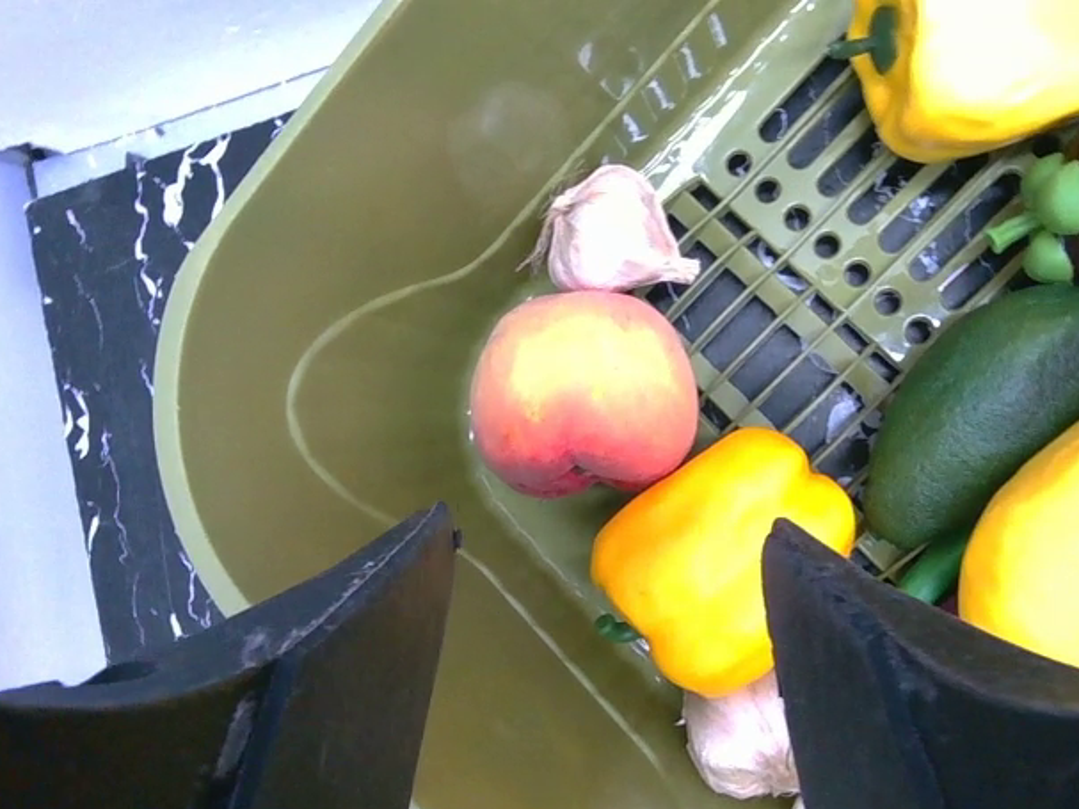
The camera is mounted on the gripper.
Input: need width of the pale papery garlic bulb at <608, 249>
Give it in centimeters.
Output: roughly 4.7 cm
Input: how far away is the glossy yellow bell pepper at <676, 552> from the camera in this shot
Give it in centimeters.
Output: roughly 23.9 cm
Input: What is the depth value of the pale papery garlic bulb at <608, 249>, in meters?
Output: roughly 0.267 m
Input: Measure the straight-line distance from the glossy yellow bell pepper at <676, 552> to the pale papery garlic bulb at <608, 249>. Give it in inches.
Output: roughly 4.2 in
